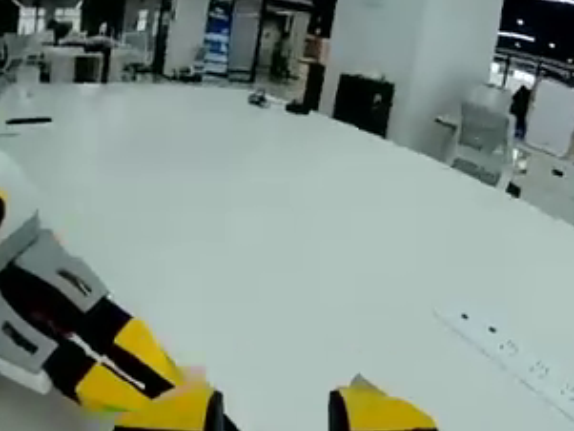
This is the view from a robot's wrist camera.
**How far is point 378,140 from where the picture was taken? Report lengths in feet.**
4.0 feet

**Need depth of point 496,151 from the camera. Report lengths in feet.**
7.2 feet

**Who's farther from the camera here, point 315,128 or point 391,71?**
Point 391,71

